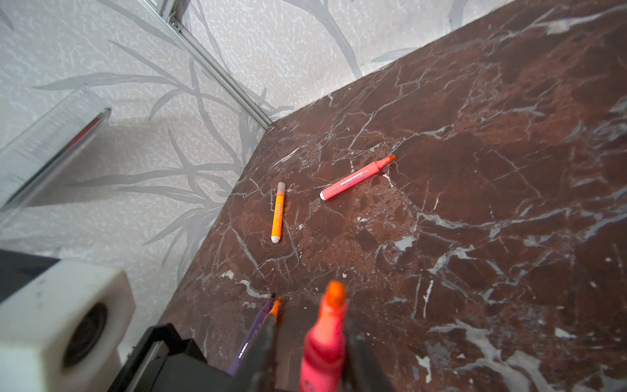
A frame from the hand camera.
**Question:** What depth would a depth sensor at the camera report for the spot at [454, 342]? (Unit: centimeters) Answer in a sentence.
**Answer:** The camera sees the spot at [454, 342] at a depth of 17.1 cm.

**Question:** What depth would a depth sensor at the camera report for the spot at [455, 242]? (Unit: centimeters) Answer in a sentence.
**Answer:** The camera sees the spot at [455, 242] at a depth of 20.6 cm.

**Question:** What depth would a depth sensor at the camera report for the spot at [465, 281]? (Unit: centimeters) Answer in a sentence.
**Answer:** The camera sees the spot at [465, 281] at a depth of 18.6 cm.

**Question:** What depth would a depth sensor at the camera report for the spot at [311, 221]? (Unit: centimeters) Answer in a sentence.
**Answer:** The camera sees the spot at [311, 221] at a depth of 35.7 cm.

